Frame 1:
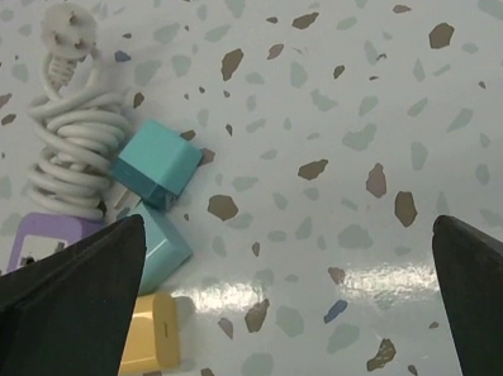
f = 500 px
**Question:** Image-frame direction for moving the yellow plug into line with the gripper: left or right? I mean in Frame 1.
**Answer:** right

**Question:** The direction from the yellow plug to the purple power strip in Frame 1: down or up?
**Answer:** up

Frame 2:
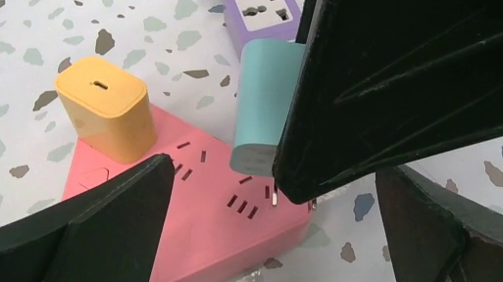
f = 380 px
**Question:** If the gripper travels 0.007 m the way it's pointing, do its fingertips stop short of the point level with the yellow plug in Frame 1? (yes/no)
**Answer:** yes

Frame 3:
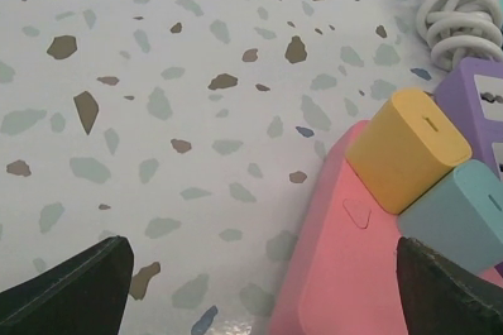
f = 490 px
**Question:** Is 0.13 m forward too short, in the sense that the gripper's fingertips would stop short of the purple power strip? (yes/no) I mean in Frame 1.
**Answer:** no

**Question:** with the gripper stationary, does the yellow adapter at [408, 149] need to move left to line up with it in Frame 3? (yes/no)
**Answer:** yes

